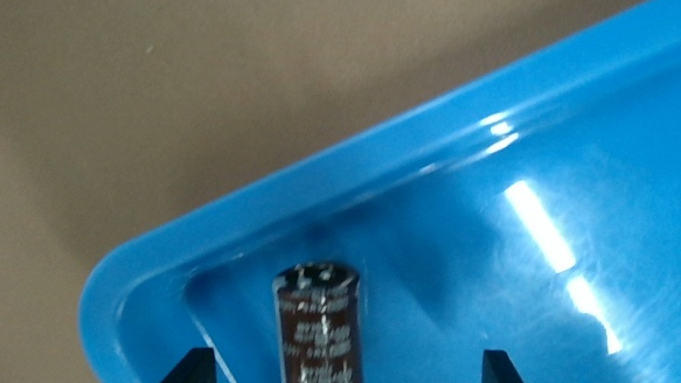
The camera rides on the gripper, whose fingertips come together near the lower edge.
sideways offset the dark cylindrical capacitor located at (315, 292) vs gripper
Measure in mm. Roughly 9 millimeters left.
